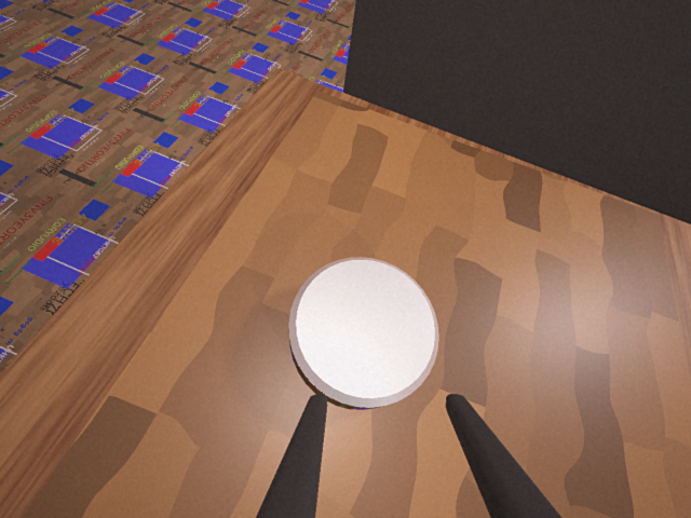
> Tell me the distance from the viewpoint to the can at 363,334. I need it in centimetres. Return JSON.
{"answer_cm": 17.0}
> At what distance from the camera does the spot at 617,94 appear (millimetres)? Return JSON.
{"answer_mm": 473}
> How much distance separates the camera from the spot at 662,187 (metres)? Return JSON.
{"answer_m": 0.557}
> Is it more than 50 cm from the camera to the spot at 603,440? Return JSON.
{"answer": false}
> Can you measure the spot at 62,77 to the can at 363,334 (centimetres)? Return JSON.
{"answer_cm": 158.4}
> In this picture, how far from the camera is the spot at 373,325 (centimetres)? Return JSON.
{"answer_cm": 17.3}
